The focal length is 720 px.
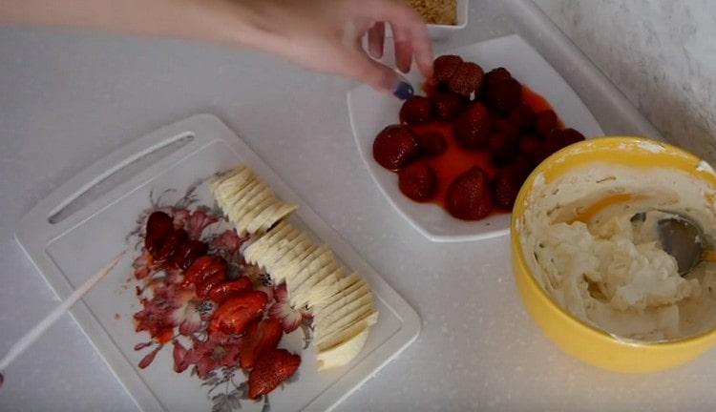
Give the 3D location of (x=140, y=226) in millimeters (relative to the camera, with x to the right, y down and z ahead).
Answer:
(-265, 25, 876)

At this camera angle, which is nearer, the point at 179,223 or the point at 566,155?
the point at 566,155

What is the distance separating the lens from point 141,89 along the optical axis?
1016 mm

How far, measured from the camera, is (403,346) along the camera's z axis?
76 cm

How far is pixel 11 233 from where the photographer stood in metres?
0.89

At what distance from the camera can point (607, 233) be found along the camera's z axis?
2.37ft

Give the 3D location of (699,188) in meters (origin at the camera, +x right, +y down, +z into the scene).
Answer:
(0.34, -0.02, 0.71)

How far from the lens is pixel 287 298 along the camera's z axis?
2.60 feet

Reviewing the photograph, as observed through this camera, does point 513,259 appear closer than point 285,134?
Yes

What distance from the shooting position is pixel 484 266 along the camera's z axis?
2.67ft

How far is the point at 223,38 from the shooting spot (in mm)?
753

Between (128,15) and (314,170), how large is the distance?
0.95 ft

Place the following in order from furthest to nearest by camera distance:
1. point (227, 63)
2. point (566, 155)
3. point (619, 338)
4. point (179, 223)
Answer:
point (227, 63) → point (179, 223) → point (566, 155) → point (619, 338)

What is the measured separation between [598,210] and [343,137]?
0.34 meters

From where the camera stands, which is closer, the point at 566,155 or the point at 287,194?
the point at 566,155

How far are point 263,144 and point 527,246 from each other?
0.40 metres

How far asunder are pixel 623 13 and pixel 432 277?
0.37 meters

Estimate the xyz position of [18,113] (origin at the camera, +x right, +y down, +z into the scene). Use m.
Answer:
(-0.48, -0.13, 1.00)

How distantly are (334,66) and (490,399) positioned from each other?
38cm

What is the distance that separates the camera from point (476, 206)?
2.65ft

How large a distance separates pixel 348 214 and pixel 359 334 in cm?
19

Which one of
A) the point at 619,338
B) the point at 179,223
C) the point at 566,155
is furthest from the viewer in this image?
the point at 179,223

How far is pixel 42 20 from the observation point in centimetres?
78
